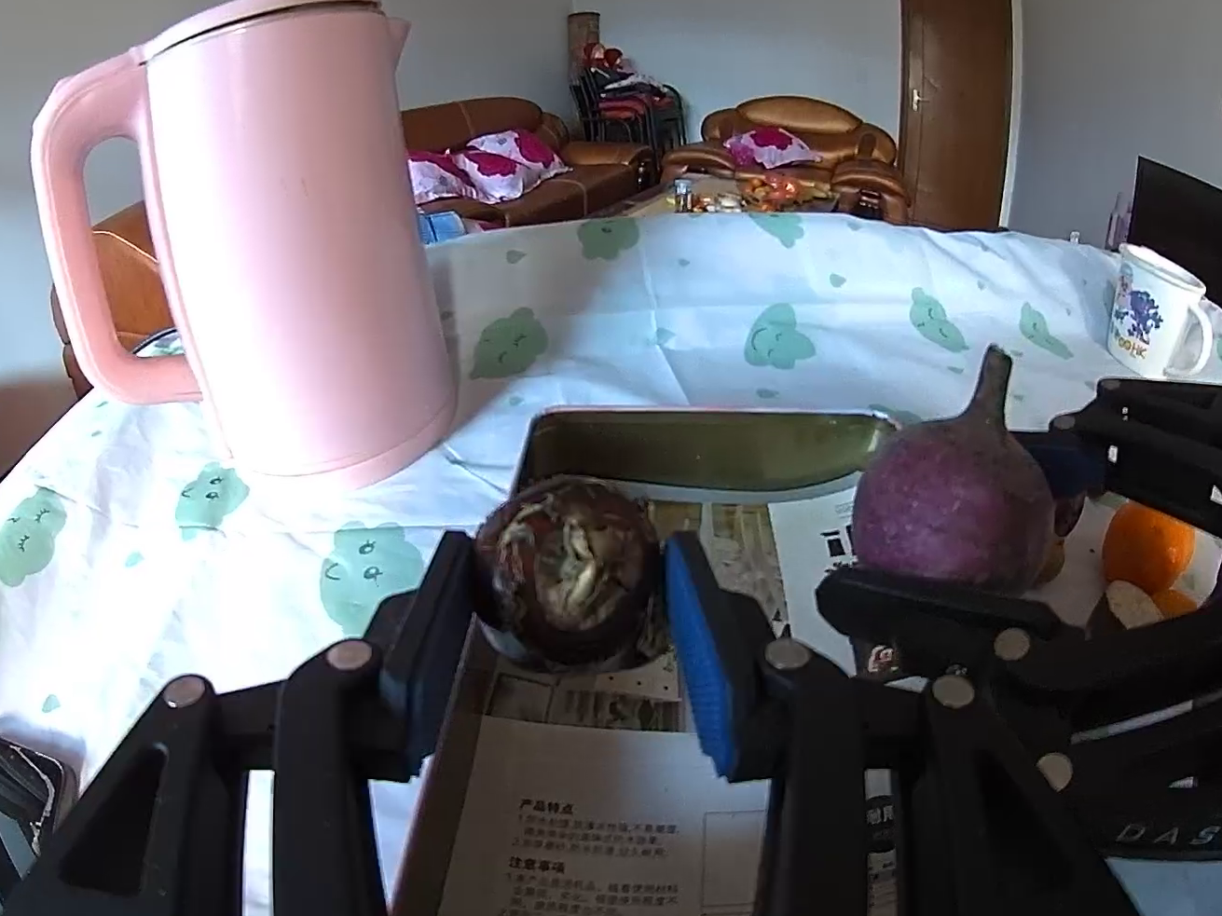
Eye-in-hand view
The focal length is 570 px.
### Which way must the dark brown fruit near (567, 553) move to reach the pink kettle near (261, 112), left or right?
(A) right
(B) left
B

### Would a robot that picked up the pink kettle near (261, 112) and carried it to the dark brown fruit near (567, 553) need to move it farther from the camera or closer to the camera?
(A) farther
(B) closer
B

### Is the dark brown fruit near (567, 553) small enough across to fit between gripper fingers set to 3 inches?
(A) No
(B) Yes
B

